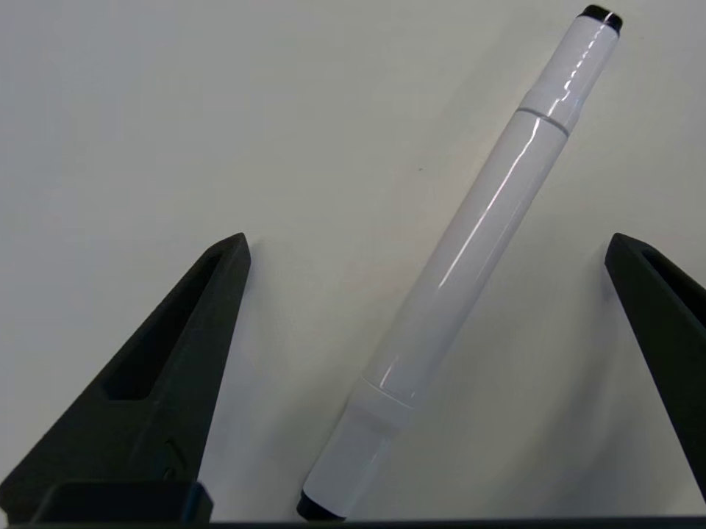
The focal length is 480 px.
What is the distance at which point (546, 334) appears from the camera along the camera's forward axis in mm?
127

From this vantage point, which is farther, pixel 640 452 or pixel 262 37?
pixel 262 37

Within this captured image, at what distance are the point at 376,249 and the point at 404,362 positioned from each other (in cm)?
3.3

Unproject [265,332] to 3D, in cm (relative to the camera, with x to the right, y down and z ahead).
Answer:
(-2.4, 1.9, 13.7)

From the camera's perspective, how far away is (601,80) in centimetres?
13.4

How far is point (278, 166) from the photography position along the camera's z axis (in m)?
0.14

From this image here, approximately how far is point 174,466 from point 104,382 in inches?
0.69

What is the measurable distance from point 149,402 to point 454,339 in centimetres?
8.1

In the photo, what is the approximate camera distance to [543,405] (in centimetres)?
12.5

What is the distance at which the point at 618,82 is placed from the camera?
0.438 ft

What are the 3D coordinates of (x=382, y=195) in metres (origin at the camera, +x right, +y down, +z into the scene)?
(0.009, -0.020, 0.138)

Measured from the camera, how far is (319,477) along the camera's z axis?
129mm

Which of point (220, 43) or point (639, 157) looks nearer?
point (639, 157)

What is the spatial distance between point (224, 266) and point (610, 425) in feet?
0.35

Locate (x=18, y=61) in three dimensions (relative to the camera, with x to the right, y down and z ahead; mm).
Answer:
(-103, -63, 158)

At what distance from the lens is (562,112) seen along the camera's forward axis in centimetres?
13.0

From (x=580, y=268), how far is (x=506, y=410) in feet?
0.15

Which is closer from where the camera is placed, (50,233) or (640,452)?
(640,452)

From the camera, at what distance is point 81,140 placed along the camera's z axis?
0.15 m

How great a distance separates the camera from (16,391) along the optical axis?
0.474 feet

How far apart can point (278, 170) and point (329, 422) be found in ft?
0.24
